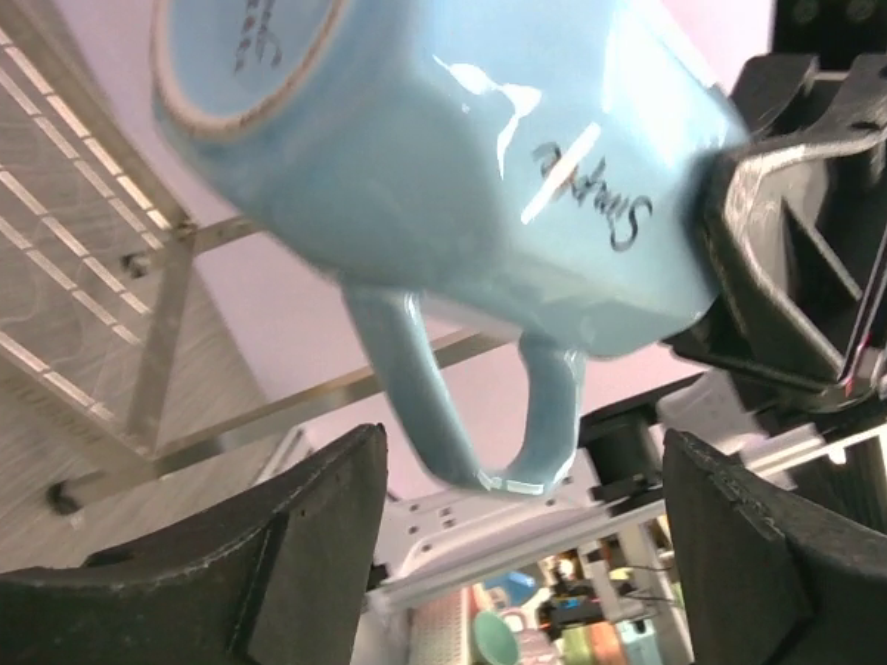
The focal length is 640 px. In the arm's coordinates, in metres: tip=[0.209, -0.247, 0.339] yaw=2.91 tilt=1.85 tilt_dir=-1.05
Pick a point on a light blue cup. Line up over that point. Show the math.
Light blue cup: at (465, 144)
Where the gripper would land: (521, 435)
Error right in the picture ≈ -0.047 m
Error up in the picture ≈ -0.068 m, ignoring height (the point only appears above the landing spot because of the viewpoint)
Picture right, in the arm's axes = (cos(yaw), sin(yaw)) = (cos(2.91), sin(2.91)) = (-0.973, 0.230)
Picture up, in the arm's axes = (-sin(yaw), cos(yaw)) = (-0.230, -0.973)
Move = error right * picture right + error up * picture up = -0.047 * (-0.973, 0.230) + (-0.068) * (-0.230, -0.973) = (0.061, 0.055) m
Goal = tip + move = (0.209, -0.247) + (0.061, 0.055) = (0.270, -0.192) m
Length of the move = sqrt(0.061^2 + 0.055^2) = 0.082 m
Lined up already (within 0.02 m)? 0.082 >= 0.02, so no
